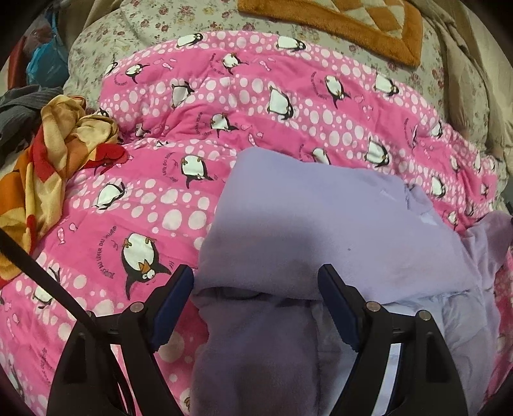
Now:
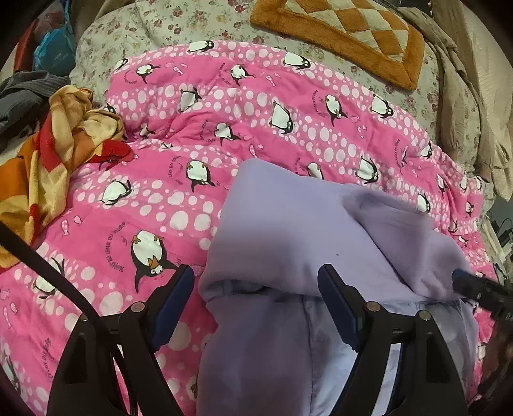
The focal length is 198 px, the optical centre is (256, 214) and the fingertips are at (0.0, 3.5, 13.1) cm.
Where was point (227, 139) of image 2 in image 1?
[224, 130]
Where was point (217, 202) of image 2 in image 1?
[214, 197]
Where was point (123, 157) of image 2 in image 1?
[118, 159]
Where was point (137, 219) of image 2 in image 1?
[129, 222]
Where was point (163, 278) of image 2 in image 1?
[156, 282]
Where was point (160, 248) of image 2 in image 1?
[152, 251]
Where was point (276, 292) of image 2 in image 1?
[276, 297]
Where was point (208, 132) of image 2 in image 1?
[203, 125]
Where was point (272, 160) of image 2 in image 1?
[273, 148]
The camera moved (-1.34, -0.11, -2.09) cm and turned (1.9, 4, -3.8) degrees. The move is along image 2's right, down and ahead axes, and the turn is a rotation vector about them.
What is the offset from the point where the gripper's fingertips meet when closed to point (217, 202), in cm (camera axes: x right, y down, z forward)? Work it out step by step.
Match in image 1: (214, 197)
Lens distortion: small
Without the rotation = (214, 197) rotated by (-1.9, -4, 3.8) degrees = (200, 200)
Disparity in x = 200 - 217 = -17 px
Pixels from centre = 200 - 256 = -56 px
Depth = (focal length × move right - pixels from centre × move ahead) / disparity = (198 × (-1.34) - (-56) × (-2.09)) / (-17) = (-265.32 - 117.04) / (-17) = -382.36 / (-17) = 22.5 cm
Right of the camera = (x - centre x) × depth / focal length = (217 - 256) × 22.5 / 198 = -4.4 cm
Down from the camera = (y - centre y) × depth / focal length = (202 - 214) × 22.5 / 198 = -1.4 cm
From the fingertips = (right, down, depth) - fingertips = (-4.4, -1.4, 22.5) - (0.0, 3.5, 13.1) = (-4.4, -4.9, 9.4) cm
Would closing now pinch that exact spot? no
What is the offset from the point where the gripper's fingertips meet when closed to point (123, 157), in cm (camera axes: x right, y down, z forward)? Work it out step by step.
Match in image 1: (118, 159)
Lens distortion: too large to triangulate
Depth ≈ 23.6 cm
Right of the camera ≈ -19.7 cm
Down from the camera ≈ -8.4 cm
From the fingertips = (right, down, depth) - fingertips = (-19.7, -8.4, 23.6) - (0.0, 3.5, 13.1) = (-19.7, -11.9, 10.5) cm
Would closing now pinch that exact spot? no
